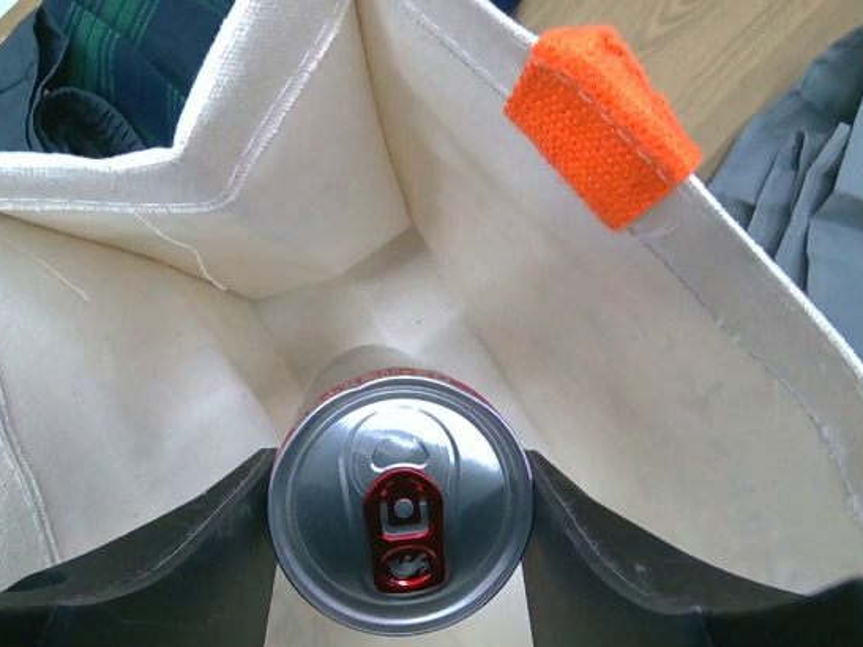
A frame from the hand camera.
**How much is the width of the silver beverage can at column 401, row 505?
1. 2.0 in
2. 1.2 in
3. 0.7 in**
1. 2.0 in

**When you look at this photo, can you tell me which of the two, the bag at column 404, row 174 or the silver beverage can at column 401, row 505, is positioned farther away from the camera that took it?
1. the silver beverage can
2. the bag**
2. the bag

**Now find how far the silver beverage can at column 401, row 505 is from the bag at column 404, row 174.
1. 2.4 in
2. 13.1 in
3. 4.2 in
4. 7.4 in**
4. 7.4 in

